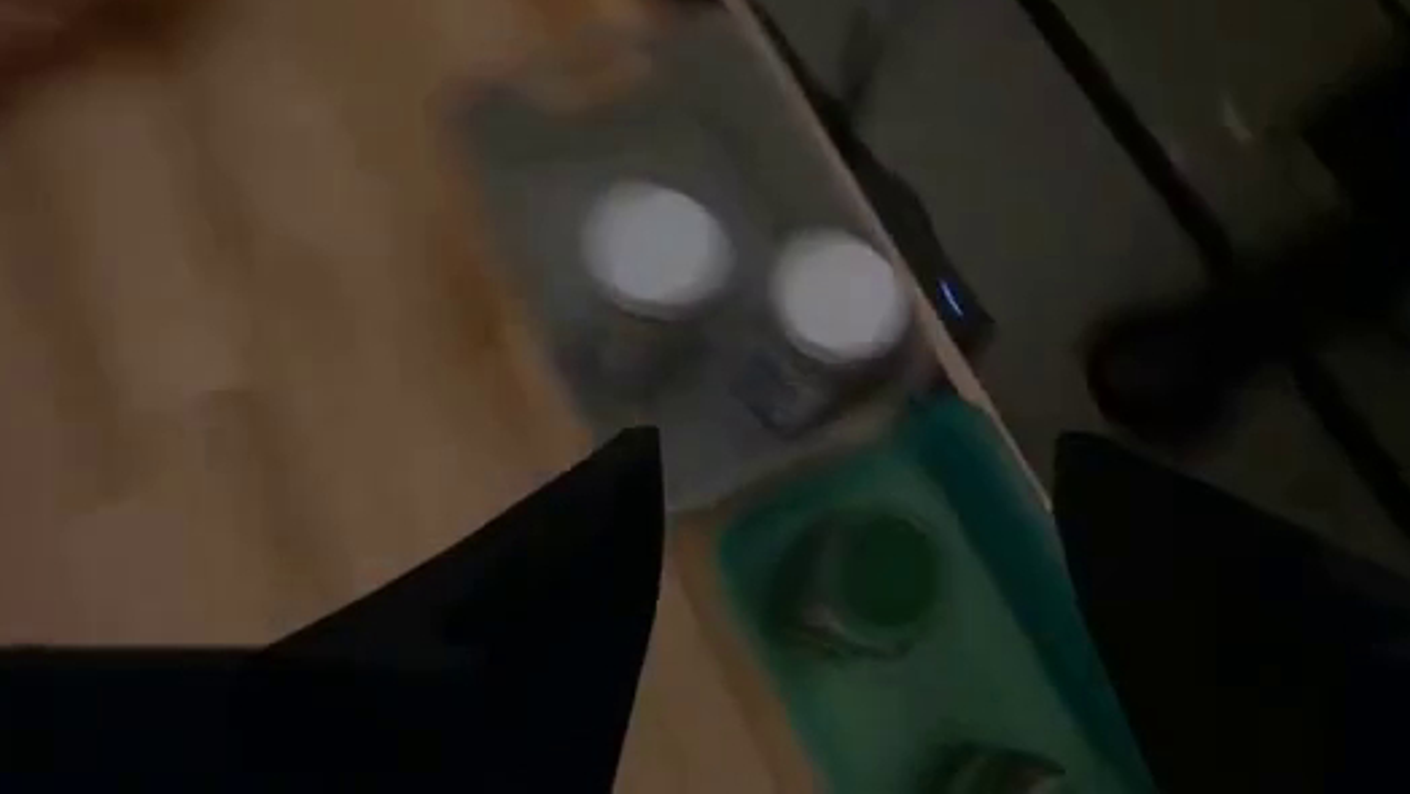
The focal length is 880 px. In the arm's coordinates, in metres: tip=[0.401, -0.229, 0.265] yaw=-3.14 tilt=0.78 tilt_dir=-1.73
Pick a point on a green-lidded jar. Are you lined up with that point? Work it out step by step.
Green-lidded jar: at (859, 569)
Spot straight below the gripper: (708, 621)
Gap right in the image ≈ 0.052 m
Gap up in the image ≈ 0.016 m
Image right, in the arm's axes = (cos(yaw), sin(yaw)) = (cos(-3.14), sin(-3.14)) = (-1.000, -0.002)
Image up, in the arm's axes = (-sin(yaw), cos(yaw)) = (0.002, -1.000)
Move = gap right · image right + gap up · image up = 0.052 · (-1.000, -0.002) + 0.016 · (0.002, -1.000) = (-0.052, -0.016) m
New position = tip + move = (0.401, -0.229) + (-0.052, -0.016) = (0.349, -0.245) m
Length of the move = √((-0.052)² + (-0.016)²) = 0.054 m
Lined up (within 0.02 m)? 0.054 ≥ 0.02, so no
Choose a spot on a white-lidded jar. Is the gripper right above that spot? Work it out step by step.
White-lidded jar: at (657, 246)
Spot straight below the gripper: (708, 621)
Gap right in the image ≈ -0.031 m
Gap up in the image ≈ 0.119 m
Image right, in the arm's axes = (cos(yaw), sin(yaw)) = (cos(-3.14), sin(-3.14)) = (-1.000, -0.002)
Image up, in the arm's axes = (-sin(yaw), cos(yaw)) = (0.002, -1.000)
Move = gap right · image right + gap up · image up = -0.031 · (-1.000, -0.002) + 0.119 · (0.002, -1.000) = (0.031, -0.119) m
New position = tip + move = (0.401, -0.229) + (0.031, -0.119) = (0.432, -0.348) m
Length of the move = √(0.031² + (-0.119)²) = 0.123 m
Lined up (within 0.02 m)? 0.123 ≥ 0.02, so no
